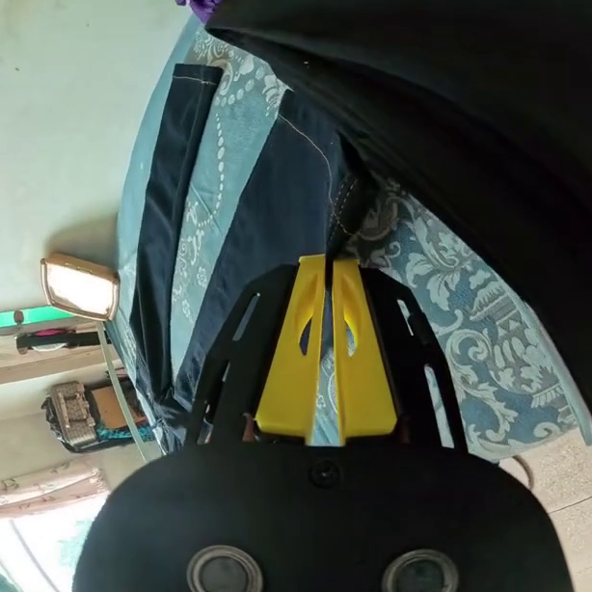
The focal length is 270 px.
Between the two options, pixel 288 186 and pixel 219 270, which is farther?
pixel 219 270

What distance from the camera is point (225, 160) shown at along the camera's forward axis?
406 mm

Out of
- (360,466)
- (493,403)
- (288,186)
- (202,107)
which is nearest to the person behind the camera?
(360,466)

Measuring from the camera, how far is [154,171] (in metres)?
0.607

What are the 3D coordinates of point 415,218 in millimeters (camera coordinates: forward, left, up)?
(217, -104, 67)

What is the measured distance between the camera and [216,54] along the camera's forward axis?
1.292 feet

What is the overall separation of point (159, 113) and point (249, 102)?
17.19 inches

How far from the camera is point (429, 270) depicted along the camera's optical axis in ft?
0.710

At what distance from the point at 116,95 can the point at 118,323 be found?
106.8cm

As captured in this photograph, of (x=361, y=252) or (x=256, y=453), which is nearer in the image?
(x=256, y=453)

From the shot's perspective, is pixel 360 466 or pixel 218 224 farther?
pixel 218 224

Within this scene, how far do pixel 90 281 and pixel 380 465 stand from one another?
1418 millimetres

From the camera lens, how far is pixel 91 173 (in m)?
0.771

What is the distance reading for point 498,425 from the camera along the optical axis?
0.186 m

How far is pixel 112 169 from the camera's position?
80.6cm

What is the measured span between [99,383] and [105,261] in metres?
2.070

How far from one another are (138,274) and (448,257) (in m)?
0.814

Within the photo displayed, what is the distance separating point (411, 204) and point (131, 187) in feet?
3.086

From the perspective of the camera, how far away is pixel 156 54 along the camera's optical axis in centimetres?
53.2

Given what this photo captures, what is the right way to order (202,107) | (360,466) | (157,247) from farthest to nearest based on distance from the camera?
1. (157,247)
2. (202,107)
3. (360,466)

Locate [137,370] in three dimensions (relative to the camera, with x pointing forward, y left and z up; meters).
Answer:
(1.057, 0.685, -0.329)

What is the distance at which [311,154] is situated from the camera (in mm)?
270

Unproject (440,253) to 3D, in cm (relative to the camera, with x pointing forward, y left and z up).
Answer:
(20.7, -12.2, 3.5)
